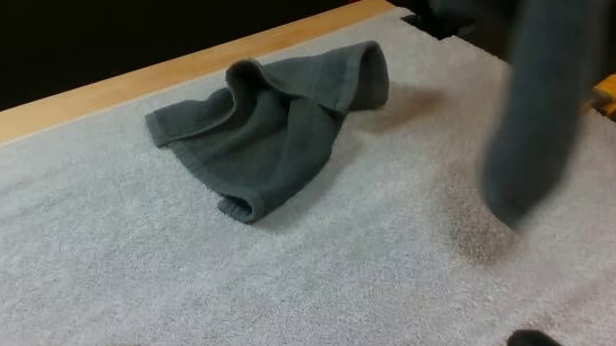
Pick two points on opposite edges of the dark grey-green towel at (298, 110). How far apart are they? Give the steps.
Physical size ≈ 22.6 cm
Edge pixels: (192, 173), (385, 59)
Size in the image = √((385 − 192)² + (173 − 59)²) = 224 px
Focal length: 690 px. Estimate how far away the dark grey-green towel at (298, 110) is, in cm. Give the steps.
Distance = focal length × physical size ÷ size in the image = 690 × 22.6 ÷ 224 = 69.6 cm
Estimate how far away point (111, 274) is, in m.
0.534
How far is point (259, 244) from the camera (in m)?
0.562
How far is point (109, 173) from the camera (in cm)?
62.2
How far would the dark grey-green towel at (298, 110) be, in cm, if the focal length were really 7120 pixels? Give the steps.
Distance = focal length × physical size ÷ size in the image = 7120 × 22.6 ÷ 224 = 718.4 cm
